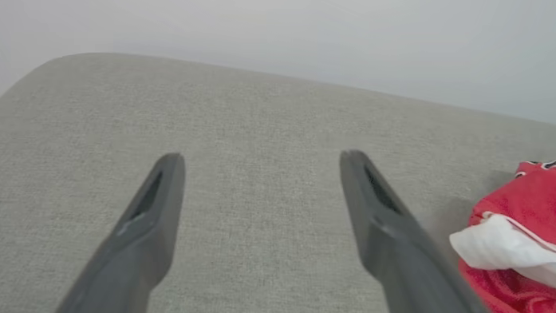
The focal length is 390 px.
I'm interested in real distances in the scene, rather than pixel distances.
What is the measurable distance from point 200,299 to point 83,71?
0.982 ft

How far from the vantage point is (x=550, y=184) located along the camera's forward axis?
0.913 feet

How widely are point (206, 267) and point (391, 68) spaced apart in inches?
19.61

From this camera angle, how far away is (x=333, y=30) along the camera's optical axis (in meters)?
0.604

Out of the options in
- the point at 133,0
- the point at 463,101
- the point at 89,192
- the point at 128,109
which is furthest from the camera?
the point at 463,101

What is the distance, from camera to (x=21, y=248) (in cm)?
26.4

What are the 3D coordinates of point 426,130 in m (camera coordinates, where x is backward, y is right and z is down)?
(-0.417, 0.155, -0.027)

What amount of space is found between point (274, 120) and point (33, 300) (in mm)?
245

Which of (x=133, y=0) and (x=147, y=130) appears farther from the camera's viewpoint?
(x=133, y=0)

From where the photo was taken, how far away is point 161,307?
25.1 cm

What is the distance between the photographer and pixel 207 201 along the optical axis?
311 mm

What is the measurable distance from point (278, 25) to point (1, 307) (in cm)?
49.2

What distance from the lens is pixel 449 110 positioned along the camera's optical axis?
1.495 feet

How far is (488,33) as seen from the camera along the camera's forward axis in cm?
61.8

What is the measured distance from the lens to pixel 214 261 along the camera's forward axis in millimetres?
278

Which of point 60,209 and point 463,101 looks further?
point 463,101

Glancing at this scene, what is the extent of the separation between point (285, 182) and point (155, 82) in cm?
19.6

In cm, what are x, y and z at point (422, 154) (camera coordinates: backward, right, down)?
(-38.6, 13.8, -0.2)

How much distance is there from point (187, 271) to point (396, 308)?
0.215 meters

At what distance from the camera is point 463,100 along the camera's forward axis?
69.8cm

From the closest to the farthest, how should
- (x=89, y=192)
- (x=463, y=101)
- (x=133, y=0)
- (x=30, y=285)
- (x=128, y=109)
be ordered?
(x=30, y=285)
(x=89, y=192)
(x=128, y=109)
(x=133, y=0)
(x=463, y=101)

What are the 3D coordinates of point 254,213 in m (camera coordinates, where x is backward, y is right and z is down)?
(-0.309, -0.018, 0.043)

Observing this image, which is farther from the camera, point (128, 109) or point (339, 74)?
point (339, 74)
